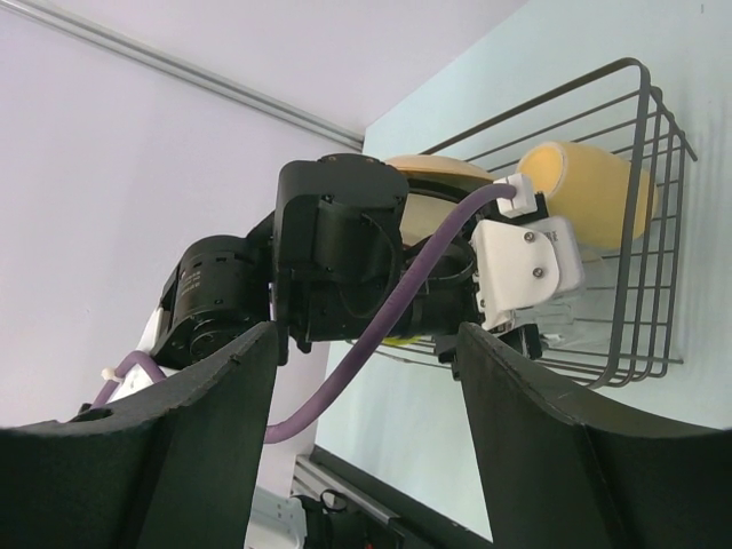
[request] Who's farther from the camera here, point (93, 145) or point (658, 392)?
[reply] It's point (93, 145).
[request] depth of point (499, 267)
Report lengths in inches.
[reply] It's roughly 10.3 in from the lens.
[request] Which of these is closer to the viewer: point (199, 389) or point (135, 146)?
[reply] Point (199, 389) is nearer.
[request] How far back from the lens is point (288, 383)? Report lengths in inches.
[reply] Its depth is about 38.1 in.
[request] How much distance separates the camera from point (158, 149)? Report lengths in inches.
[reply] I'd estimate 34.7 in.
